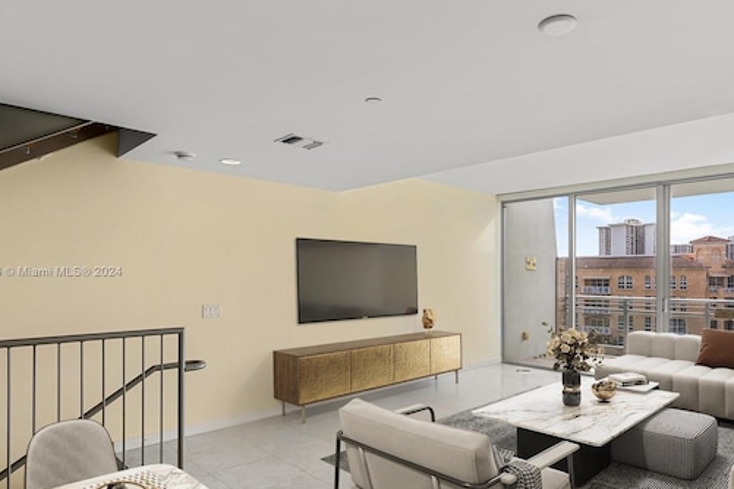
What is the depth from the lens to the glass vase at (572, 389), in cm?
374.4
